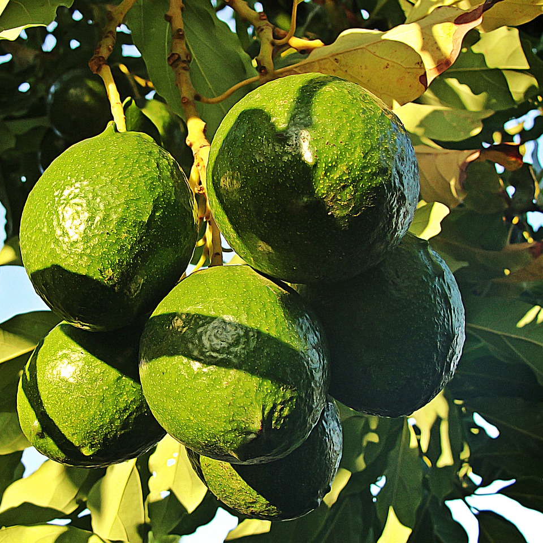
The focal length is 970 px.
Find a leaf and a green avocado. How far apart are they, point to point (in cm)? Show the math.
Leaf: at (395, 55), depth ≈ 46.0 cm
Green avocado: at (311, 179), depth ≈ 39.1 cm
Offset across the image ≈ 8.1 cm
Depth offset = 46.0 − 39.1 = 6.9 cm
Straight-line distance = √(offset across the image² + depth offset²) = √(8.1² + 6.9²) = 10.6 cm
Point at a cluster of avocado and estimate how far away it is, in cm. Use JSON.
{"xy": [249, 315], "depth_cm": 39.8}
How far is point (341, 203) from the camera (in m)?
0.390
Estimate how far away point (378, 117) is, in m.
0.403
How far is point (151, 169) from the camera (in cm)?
42.0
